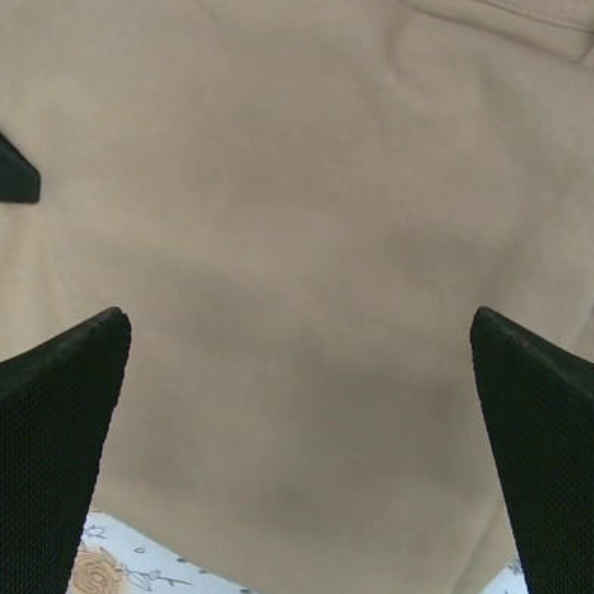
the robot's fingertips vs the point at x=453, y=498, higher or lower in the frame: higher
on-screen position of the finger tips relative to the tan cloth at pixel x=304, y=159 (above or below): below
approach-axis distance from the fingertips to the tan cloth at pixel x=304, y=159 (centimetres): 6.7
